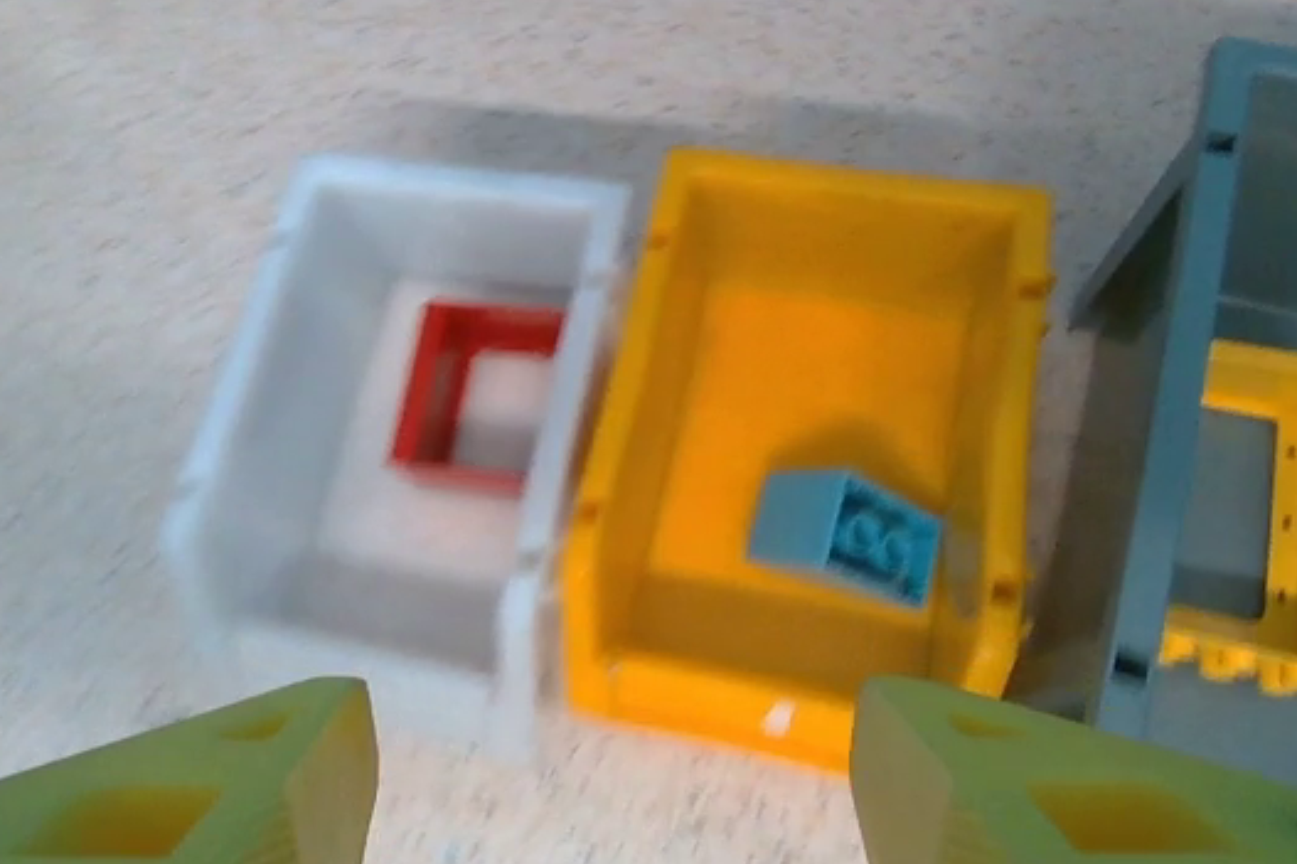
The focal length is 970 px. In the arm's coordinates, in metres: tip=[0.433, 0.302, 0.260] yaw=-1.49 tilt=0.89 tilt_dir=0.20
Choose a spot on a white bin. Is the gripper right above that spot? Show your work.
White bin: at (316, 560)
Going straight down, the gripper lands at: (718, 774)
Gap right in the image ≈ -0.147 m
Gap up in the image ≈ 0.077 m
Image right, in the arm's axes = (cos(yaw), sin(yaw)) = (cos(-1.49), sin(-1.49)) = (0.081, -0.997)
Image up, in the arm's axes = (-sin(yaw), cos(yaw)) = (0.997, 0.081)
Move = gap right · image right + gap up · image up = -0.147 · (0.081, -0.997) + 0.077 · (0.997, 0.081) = (0.065, 0.153) m
Target = tip + move = (0.433, 0.302) + (0.065, 0.153) = (0.498, 0.455) m
Length of the move = √(0.065² + 0.153²) = 0.166 m
Lined up (within 0.02 m)? 0.166 ≥ 0.02, so no
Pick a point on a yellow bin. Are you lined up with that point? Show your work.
Yellow bin: at (825, 318)
Going straight down, the gripper lands at: (718, 774)
Gap right in the image ≈ 0.049 m
Gap up in the image ≈ 0.159 m
Image right, in the arm's axes = (cos(yaw), sin(yaw)) = (cos(-1.49), sin(-1.49)) = (0.081, -0.997)
Image up, in the arm's axes = (-sin(yaw), cos(yaw)) = (0.997, 0.081)
Move = gap right · image right + gap up · image up = 0.049 · (0.081, -0.997) + 0.159 · (0.997, 0.081) = (0.162, -0.036) m
Target = tip + move = (0.433, 0.302) + (0.162, -0.036) = (0.595, 0.266) m
Length of the move = √(0.162² + (-0.036)²) = 0.166 m
Lined up (within 0.02 m)? 0.166 ≥ 0.02, so no
